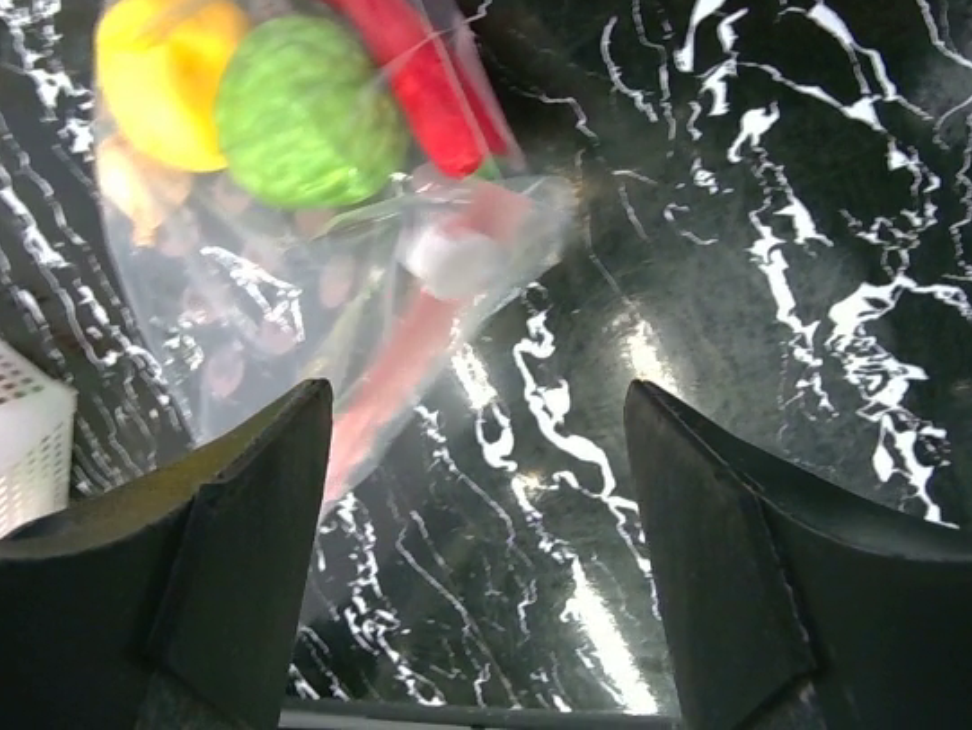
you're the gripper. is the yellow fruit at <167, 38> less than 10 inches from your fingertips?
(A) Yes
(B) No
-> A
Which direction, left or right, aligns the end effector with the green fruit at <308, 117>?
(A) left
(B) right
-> A
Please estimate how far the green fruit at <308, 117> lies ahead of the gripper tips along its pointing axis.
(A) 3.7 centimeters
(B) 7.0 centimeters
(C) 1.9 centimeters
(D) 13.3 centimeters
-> D
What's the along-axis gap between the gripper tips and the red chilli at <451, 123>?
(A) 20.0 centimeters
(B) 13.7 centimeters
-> B
